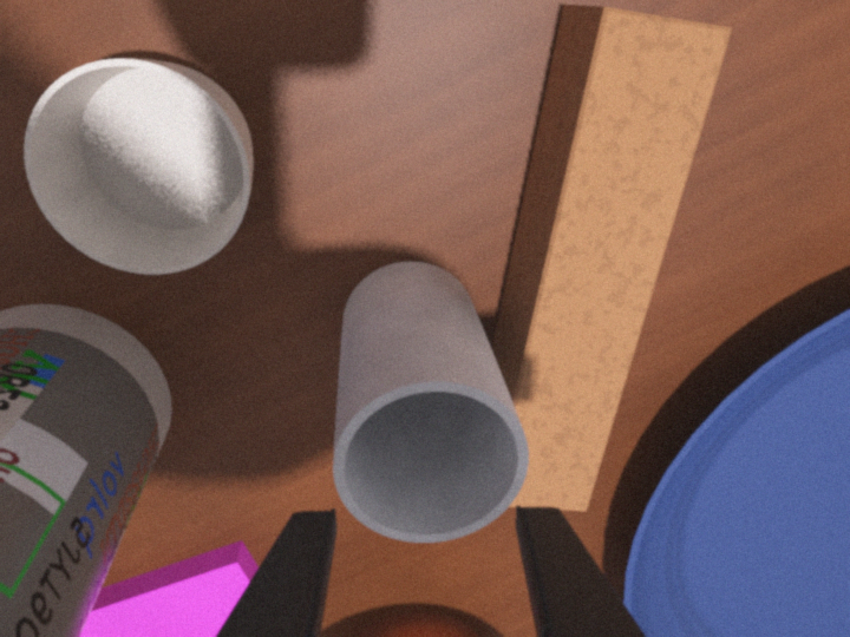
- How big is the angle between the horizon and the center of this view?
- 65°
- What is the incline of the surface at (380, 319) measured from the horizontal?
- 89°
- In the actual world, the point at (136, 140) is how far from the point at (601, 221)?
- 113 mm
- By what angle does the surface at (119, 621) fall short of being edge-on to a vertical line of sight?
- 90°
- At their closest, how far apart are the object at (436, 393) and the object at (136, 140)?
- 36 mm
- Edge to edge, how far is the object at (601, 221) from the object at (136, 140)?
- 69 mm
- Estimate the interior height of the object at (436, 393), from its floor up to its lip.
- 64 mm
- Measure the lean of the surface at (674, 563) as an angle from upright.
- 62°
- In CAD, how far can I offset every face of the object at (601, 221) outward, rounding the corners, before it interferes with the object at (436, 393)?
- 6 mm
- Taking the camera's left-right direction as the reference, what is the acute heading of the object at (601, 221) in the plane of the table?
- 82°
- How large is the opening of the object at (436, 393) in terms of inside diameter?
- 35 mm
